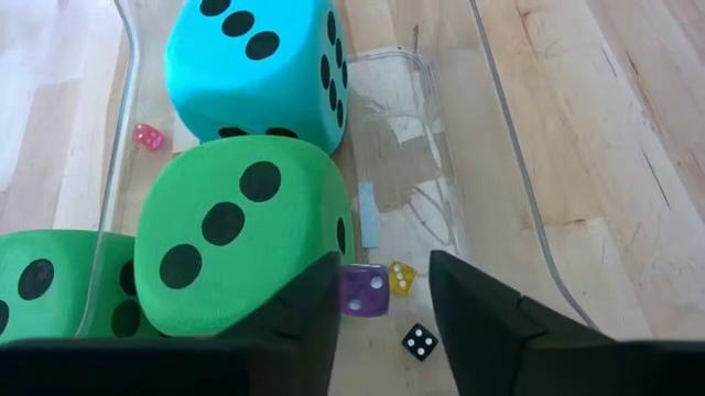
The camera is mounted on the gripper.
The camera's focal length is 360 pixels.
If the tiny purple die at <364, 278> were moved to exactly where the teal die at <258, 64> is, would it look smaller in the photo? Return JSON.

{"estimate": "yes"}

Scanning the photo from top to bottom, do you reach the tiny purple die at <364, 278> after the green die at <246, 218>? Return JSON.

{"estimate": "yes"}

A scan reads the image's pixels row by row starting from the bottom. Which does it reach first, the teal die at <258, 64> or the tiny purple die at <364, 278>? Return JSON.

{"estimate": "the tiny purple die"}

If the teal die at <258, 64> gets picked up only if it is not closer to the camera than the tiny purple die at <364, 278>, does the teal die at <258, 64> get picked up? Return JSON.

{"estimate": "yes"}

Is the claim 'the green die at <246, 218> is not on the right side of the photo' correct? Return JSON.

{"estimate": "yes"}

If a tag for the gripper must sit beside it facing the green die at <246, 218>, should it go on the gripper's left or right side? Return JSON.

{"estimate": "left"}

